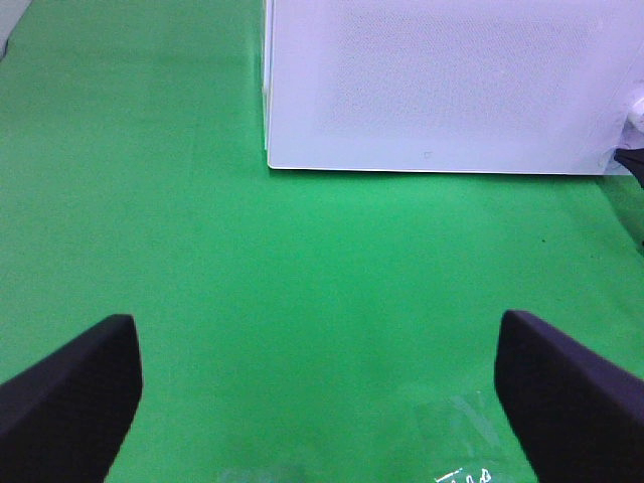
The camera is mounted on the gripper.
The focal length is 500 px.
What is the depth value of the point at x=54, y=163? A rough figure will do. roughly 21 in
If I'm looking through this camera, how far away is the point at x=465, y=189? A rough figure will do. roughly 22 in
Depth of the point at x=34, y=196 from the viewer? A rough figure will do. roughly 19 in
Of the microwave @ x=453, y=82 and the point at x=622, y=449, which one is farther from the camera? the microwave @ x=453, y=82
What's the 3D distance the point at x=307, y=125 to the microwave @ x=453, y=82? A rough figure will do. roughly 6 in
